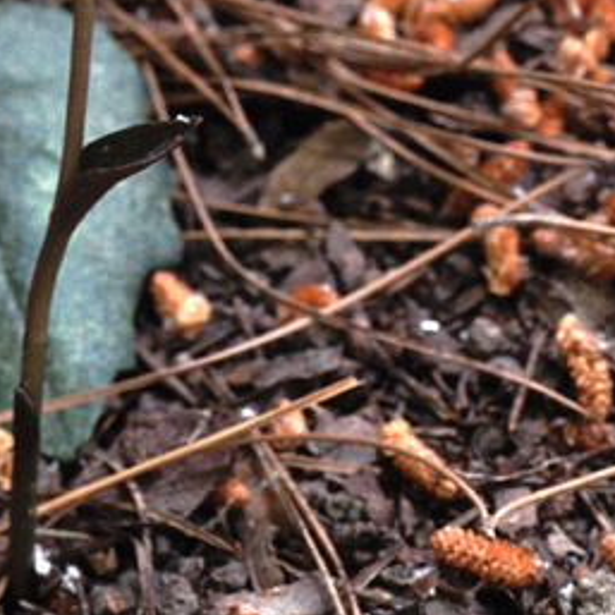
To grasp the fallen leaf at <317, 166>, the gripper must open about 0.008 metres.
